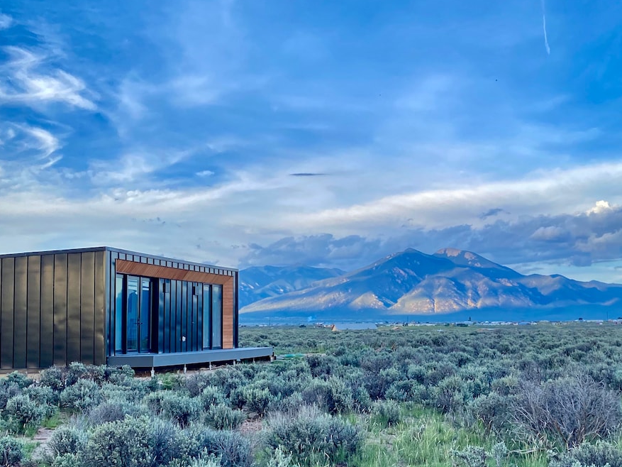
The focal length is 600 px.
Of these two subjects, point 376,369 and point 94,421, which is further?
point 376,369

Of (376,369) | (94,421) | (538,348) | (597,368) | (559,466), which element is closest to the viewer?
(559,466)

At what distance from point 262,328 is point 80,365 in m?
58.8

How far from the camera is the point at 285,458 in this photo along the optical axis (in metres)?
6.25

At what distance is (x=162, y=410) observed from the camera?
9.62m

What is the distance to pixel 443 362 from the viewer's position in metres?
15.4

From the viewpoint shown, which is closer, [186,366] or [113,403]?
[113,403]

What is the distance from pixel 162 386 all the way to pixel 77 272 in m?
6.54

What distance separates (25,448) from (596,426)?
7.36 meters

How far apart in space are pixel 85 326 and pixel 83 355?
0.93m

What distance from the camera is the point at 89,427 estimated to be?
25.5 ft

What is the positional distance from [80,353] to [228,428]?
38.9ft

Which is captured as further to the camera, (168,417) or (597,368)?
(597,368)

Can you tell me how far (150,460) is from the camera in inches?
249

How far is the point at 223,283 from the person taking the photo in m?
27.8

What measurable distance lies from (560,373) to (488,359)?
528cm

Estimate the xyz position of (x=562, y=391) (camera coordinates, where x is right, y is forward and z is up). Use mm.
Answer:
(3245, 7476, -2039)

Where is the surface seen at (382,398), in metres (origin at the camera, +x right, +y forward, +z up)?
(1.43, 11.82, -3.30)

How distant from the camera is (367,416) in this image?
10.0m

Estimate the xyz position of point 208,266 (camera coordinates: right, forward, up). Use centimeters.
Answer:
(-429, 2566, -142)

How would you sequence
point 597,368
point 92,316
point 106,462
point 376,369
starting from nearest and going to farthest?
point 106,462 → point 597,368 → point 376,369 → point 92,316

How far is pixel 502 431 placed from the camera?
25.5 ft

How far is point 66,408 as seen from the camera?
11.9m
